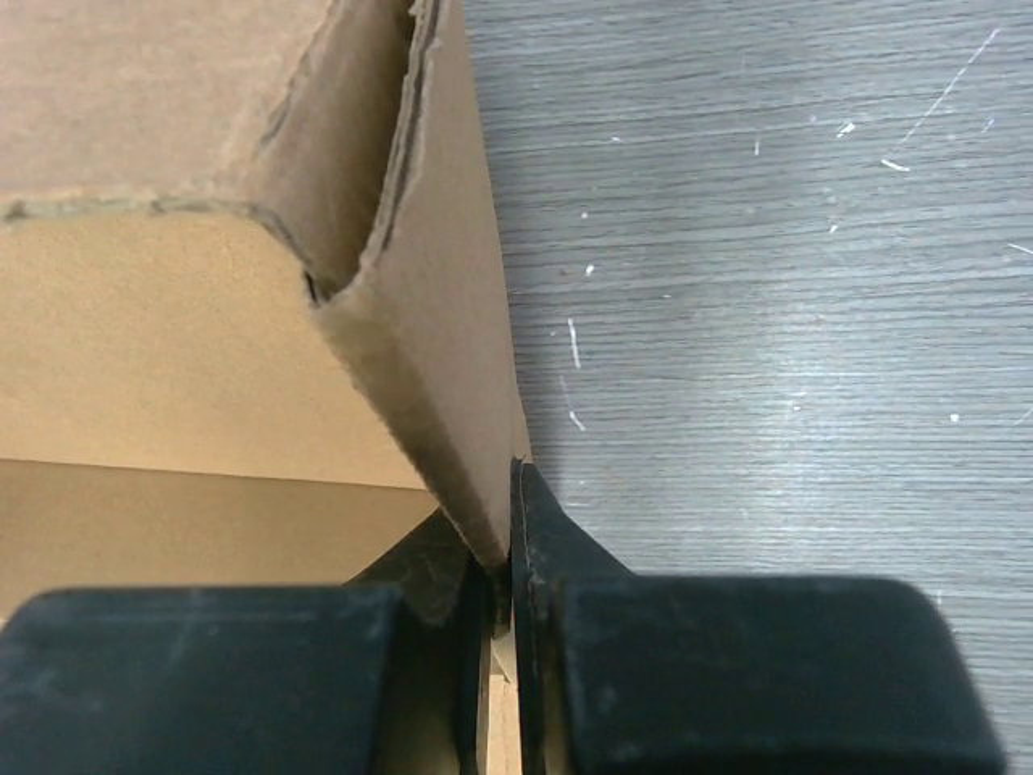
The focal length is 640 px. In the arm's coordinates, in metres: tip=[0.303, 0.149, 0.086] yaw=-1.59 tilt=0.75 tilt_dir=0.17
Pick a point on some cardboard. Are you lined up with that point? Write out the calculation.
Cardboard: at (242, 202)
Going straight down, the gripper lands at: (538, 418)
Gap right in the picture ~ -0.004 m
Gap up in the picture ~ 0.047 m
Picture right, in the arm's axes = (cos(yaw), sin(yaw)) = (cos(-1.59), sin(-1.59)) = (-0.019, -1.000)
Picture up, in the arm's axes = (-sin(yaw), cos(yaw)) = (1.000, -0.019)
Move = gap right * picture right + gap up * picture up = -0.004 * (-0.019, -1.000) + 0.047 * (1.000, -0.019) = (0.047, 0.003) m
New position = tip + move = (0.303, 0.149) + (0.047, 0.003) = (0.350, 0.152) m
Length of the move = sqrt(0.047**2 + 0.003**2) = 0.047 m
Lined up (within 0.02 m)? 0.047 >= 0.02, so no
